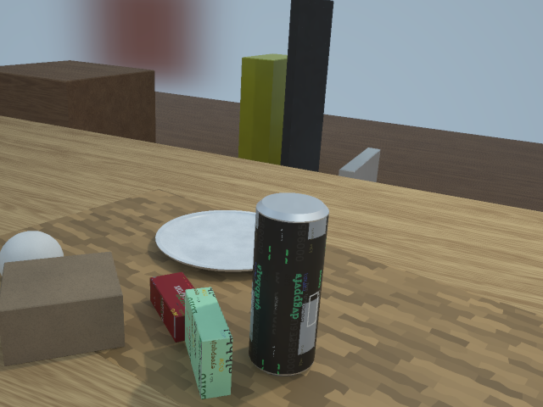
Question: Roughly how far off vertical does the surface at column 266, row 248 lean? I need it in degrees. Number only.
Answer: 0

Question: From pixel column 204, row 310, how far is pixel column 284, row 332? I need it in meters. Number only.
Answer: 0.062

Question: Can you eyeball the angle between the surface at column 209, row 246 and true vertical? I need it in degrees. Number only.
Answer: 90

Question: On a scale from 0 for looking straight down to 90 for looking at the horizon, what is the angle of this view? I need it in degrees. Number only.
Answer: 70

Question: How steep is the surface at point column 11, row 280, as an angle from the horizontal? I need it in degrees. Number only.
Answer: 0

